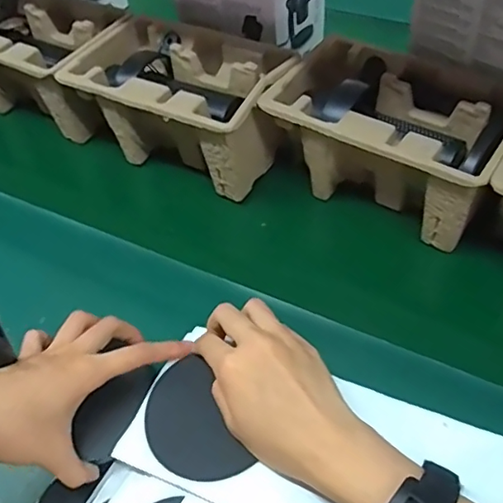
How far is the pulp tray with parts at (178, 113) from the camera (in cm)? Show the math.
Edges: (55, 74), (280, 143)
Physical size: about 26.0 cm
Size in the image = sqrt((280 - 55)^2 + (143 - 74)^2) = 235 px
Focal length: about 540 px
Distance = focal length * physical size / size in the image = 540 * 26.0 / 235 = 59.7 cm
